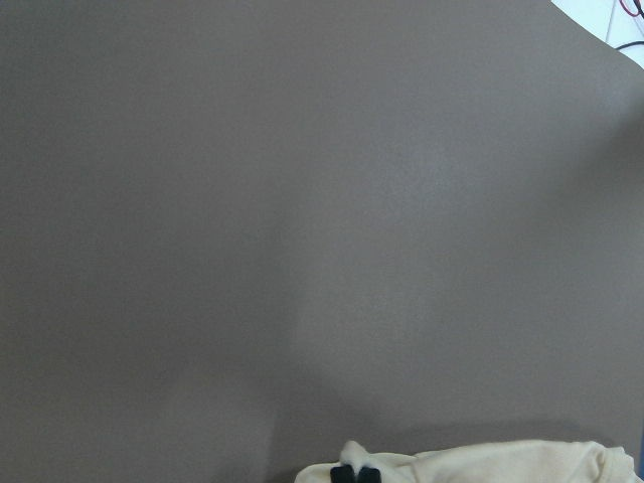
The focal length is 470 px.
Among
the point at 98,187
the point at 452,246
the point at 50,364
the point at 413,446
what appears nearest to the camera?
the point at 50,364

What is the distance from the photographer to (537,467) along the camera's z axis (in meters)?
0.235

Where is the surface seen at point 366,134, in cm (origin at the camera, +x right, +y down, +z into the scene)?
(2.3, -5.8, 24.5)

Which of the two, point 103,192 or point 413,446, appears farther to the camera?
point 413,446

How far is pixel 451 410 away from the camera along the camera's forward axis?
22.6cm

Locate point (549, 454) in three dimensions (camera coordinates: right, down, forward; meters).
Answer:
(0.117, 0.108, 0.240)

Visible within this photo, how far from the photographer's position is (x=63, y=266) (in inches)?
6.93

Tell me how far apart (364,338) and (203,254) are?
0.082 metres

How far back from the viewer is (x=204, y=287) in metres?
0.194

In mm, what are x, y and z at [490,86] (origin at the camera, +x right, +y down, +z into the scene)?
(105, -99, 291)

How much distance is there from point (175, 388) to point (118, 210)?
0.244 feet

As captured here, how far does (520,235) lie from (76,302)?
0.229 meters

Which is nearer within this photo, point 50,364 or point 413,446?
point 50,364

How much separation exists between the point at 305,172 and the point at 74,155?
0.324 ft

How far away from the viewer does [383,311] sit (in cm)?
22.4

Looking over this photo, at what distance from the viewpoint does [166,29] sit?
0.215 m

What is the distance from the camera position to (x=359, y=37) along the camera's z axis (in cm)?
25.9

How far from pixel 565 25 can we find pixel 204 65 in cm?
27.0

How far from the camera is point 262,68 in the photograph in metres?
0.230

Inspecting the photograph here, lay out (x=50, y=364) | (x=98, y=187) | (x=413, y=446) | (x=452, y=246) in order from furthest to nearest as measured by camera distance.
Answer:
(x=452, y=246) → (x=413, y=446) → (x=98, y=187) → (x=50, y=364)

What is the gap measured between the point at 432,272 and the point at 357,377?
6.8 centimetres

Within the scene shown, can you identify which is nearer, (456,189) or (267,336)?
(267,336)

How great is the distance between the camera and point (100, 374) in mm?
172
